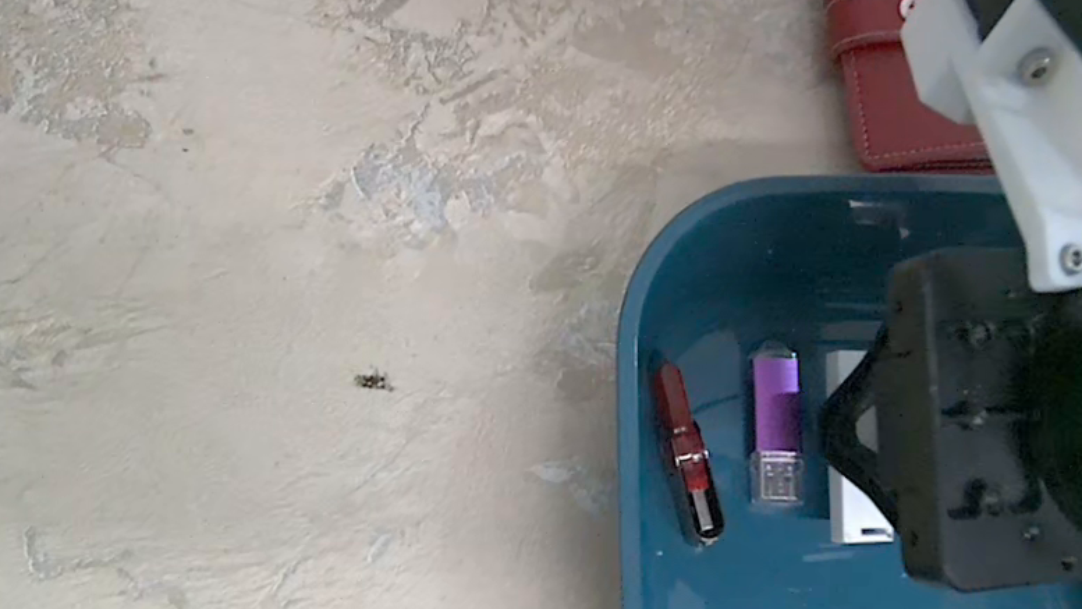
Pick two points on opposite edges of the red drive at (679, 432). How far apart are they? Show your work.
Physical size ~ 5.6 cm
Opposite edges: (661, 365), (710, 542)
Size in pixels = sqrt((710 - 661)**2 + (542 - 365)**2) = 184 px
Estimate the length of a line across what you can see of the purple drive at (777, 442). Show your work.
Physical size ~ 5.0 cm
Opposite edges: (777, 346), (777, 503)
Size in pixels = 503 - 346 = 157 px
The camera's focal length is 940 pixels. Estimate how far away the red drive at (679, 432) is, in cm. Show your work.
Distance from the camera = focal length * physical size / size in pixels = 940 * 5.6 / 184 = 28.6 cm
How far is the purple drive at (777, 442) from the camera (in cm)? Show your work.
Distance from the camera = focal length * physical size / size in pixels = 940 * 5.0 / 157 = 29.9 cm
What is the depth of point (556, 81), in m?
0.34
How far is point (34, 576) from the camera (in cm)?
29.4
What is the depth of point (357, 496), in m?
0.31
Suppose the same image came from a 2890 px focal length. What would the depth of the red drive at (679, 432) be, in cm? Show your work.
Distance from the camera = focal length * physical size / size in pixels = 2890 * 5.6 / 184 = 88.0 cm
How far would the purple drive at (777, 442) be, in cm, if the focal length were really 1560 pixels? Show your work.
Distance from the camera = focal length * physical size / size in pixels = 1560 * 5.0 / 157 = 49.7 cm
